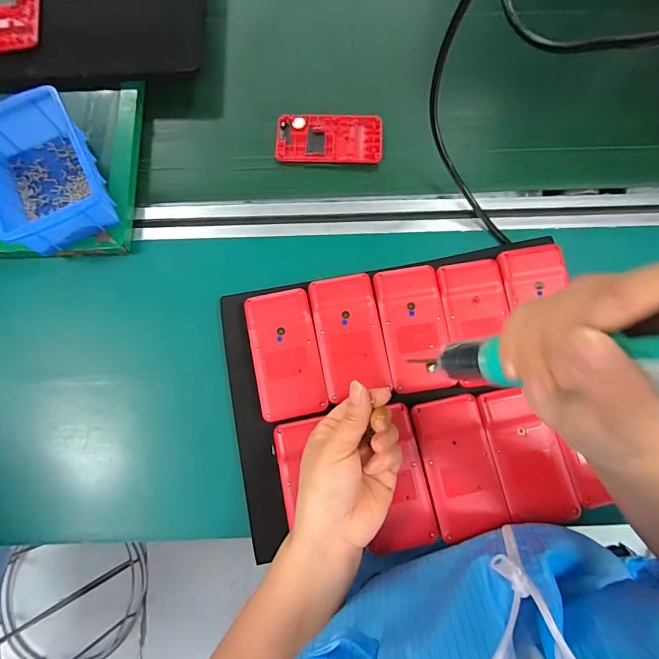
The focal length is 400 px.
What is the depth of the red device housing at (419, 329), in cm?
38.4
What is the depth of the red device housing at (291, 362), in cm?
37.8
